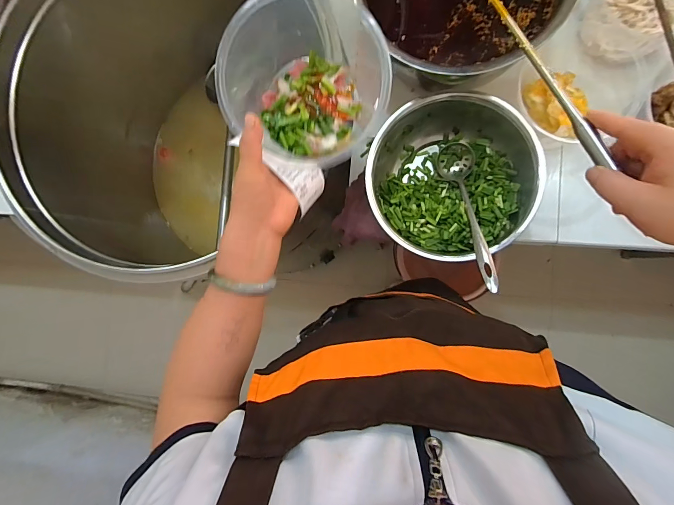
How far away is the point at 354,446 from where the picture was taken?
0.756ft

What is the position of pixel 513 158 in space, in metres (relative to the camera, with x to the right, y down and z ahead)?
(0.291, -0.156, 0.581)

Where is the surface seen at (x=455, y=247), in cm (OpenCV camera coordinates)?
(18.4, -0.8, 54.5)

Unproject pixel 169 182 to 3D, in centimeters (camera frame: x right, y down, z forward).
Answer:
(-50.7, -21.3, 106.7)

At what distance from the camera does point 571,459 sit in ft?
0.709

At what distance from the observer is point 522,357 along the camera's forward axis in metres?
0.291

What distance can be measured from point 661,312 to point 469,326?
3.803 feet

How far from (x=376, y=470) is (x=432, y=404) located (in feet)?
0.206

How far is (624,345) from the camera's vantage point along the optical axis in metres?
1.284

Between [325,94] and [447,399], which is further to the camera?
[325,94]

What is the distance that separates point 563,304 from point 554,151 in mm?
1014

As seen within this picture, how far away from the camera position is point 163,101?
3.323ft

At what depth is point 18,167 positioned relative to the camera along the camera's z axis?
0.648 metres

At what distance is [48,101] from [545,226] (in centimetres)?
101.1

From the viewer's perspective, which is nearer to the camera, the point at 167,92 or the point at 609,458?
the point at 609,458

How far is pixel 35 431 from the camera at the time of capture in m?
1.269

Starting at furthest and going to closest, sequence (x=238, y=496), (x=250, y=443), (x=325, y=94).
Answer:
(x=325, y=94)
(x=250, y=443)
(x=238, y=496)

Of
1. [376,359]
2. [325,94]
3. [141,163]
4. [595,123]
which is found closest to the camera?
[376,359]

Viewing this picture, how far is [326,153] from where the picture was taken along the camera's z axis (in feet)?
1.429

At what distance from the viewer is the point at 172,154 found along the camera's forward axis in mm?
1063

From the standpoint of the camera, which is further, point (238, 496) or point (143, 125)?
point (143, 125)

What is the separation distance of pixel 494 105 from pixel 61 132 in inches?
34.67

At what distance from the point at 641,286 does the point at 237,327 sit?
4.234ft
